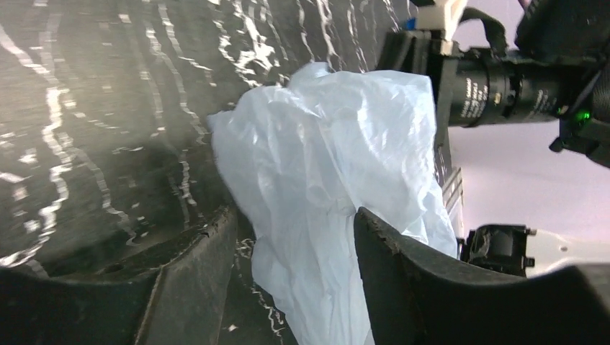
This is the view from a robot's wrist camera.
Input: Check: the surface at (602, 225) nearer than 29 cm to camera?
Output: nope
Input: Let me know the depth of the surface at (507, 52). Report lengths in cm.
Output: about 24.8 cm
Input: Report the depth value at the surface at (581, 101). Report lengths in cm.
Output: about 23.6 cm
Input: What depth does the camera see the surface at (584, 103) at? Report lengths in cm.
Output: about 23.3 cm
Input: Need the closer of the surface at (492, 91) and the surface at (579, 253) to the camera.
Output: the surface at (492, 91)
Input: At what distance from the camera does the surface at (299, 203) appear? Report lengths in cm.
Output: about 14.9 cm
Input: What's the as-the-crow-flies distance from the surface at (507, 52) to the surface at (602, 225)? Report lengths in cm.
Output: about 54.8 cm
